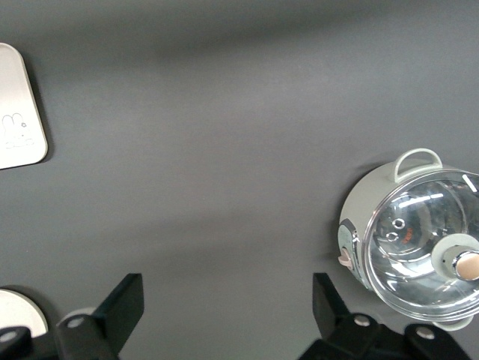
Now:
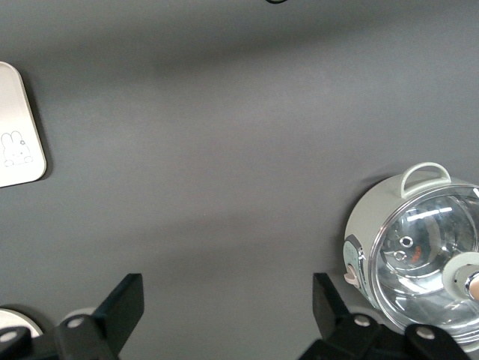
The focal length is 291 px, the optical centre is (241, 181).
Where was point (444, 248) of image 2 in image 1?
[434, 233]
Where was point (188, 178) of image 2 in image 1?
[188, 162]
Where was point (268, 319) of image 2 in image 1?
[264, 301]
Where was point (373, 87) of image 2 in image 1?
[370, 76]
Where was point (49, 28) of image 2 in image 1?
[51, 10]
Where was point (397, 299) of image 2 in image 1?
[389, 282]
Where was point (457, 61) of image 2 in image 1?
[452, 52]
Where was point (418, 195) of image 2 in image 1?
[411, 179]
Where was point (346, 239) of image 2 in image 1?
[341, 223]
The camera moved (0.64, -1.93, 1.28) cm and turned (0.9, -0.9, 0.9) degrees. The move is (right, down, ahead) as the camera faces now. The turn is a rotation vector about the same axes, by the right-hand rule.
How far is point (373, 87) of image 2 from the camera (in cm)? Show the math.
In image 1: (370, 76)
Lens distortion: small
With the camera's turn undone = (370, 76) rotated by (-0.9, 0.9, -0.9) degrees = (373, 78)
Disparity in y = 78 - 87 = -9 px, too small to triangulate
Depth ≈ 50.8 cm
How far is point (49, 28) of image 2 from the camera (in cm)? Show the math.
In image 1: (51, 10)
Lens distortion: small
With the camera's turn undone = (51, 10) rotated by (-0.9, 0.9, -0.9) degrees = (57, 21)
Disparity in x = 57 - 49 = 8 px, too small to triangulate
Depth ≈ 51.7 cm
